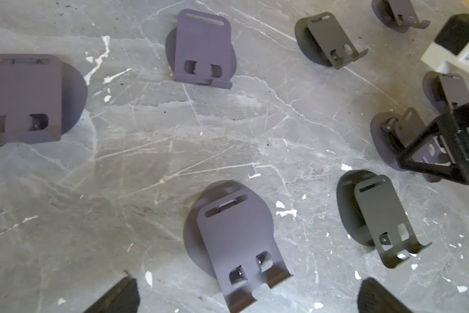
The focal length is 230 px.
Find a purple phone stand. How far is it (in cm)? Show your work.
Position in the image: (236, 243)
Endpoints: (199, 267), (271, 215)
Size in the image = √((271 − 199)² + (267 − 215)²) = 89 px
Actual size ≈ 8.2 cm
Distance from the camera = focal length × actual size / size in the image = 230 × 8.2 / 89 = 21.2 cm
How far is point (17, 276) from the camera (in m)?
0.164
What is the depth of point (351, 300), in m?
0.229
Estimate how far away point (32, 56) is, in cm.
19.8
